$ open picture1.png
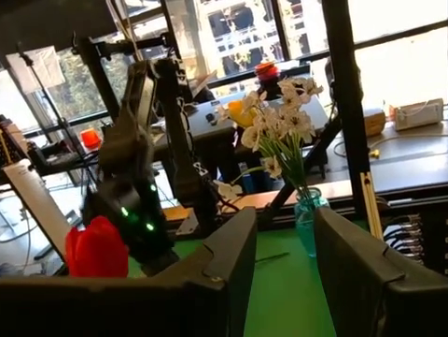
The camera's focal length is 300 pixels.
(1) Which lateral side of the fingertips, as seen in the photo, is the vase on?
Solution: right
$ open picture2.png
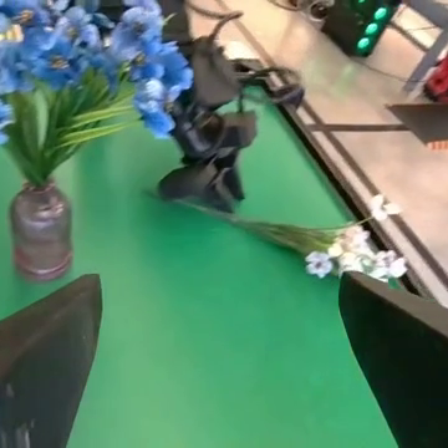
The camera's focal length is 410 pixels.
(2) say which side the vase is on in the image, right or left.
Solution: left
